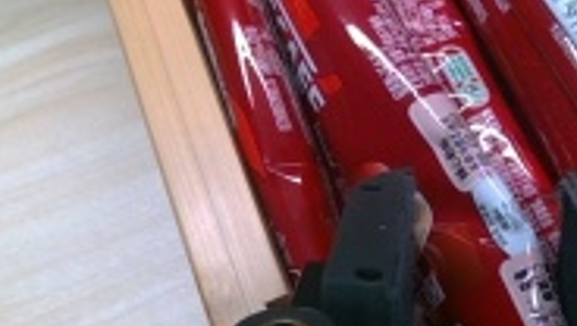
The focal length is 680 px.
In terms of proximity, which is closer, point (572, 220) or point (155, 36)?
point (572, 220)

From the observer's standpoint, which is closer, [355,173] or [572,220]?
[572,220]

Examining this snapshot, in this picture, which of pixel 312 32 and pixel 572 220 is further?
pixel 312 32

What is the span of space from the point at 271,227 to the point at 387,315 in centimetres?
3.8

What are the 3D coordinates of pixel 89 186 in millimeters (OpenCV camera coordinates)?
(-53, 7, 202)

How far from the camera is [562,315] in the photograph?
0.264 feet

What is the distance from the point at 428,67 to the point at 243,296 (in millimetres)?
46

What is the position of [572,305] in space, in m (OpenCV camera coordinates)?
(0.034, 0.017, 0.077)

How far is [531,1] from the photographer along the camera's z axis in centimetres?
10.9

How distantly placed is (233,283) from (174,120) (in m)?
0.029

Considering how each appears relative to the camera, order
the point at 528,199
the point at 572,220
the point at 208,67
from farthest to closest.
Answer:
the point at 208,67 → the point at 528,199 → the point at 572,220

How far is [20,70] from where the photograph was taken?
8.75 inches

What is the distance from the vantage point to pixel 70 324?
0.613 ft

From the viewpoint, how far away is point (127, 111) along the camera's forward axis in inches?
8.23

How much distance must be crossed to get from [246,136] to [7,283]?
114 mm

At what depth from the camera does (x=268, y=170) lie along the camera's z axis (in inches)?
4.19

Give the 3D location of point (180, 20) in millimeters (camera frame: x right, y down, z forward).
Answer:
(-18, -24, 123)

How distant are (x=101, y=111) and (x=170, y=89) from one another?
9.9 cm

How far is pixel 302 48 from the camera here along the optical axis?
11.4 cm

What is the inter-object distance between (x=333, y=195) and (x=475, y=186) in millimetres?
25

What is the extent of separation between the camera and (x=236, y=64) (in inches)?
4.42

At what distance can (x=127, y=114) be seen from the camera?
208 millimetres

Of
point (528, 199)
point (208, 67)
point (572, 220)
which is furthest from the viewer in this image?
point (208, 67)
